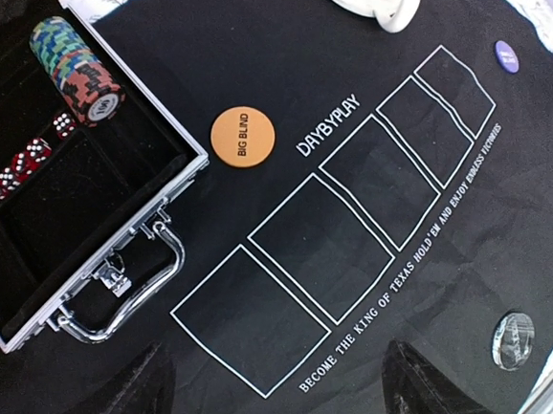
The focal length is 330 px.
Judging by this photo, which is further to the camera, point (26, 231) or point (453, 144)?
point (453, 144)

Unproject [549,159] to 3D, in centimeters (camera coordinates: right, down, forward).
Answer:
(34.6, -5.7, 30.9)

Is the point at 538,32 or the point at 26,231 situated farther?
the point at 538,32

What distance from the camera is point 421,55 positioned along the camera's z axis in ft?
0.962

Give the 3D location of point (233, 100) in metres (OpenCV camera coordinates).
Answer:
(-0.034, -0.084, 0.247)

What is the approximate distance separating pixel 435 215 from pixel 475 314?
10.2cm

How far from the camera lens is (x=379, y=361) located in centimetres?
22.9

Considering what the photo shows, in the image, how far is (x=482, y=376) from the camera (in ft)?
0.792

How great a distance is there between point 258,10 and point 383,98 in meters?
0.143

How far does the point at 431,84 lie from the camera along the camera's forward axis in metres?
0.288

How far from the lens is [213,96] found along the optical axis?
245 millimetres

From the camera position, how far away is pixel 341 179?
250 mm

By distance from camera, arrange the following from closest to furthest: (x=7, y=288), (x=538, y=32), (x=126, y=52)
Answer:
1. (x=7, y=288)
2. (x=126, y=52)
3. (x=538, y=32)

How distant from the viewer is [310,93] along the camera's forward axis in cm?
26.0

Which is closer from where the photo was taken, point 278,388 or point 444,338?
point 278,388

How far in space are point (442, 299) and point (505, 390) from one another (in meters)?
0.146

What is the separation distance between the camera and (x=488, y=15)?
340mm

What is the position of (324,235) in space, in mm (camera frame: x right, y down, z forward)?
(36, 21, 239)

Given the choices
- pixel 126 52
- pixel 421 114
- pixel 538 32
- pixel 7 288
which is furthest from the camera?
pixel 538 32

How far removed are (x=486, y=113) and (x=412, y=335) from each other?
0.809 feet

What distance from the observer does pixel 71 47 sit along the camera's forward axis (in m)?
0.190

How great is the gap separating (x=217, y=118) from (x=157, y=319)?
156 millimetres

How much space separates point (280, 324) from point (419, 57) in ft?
0.944
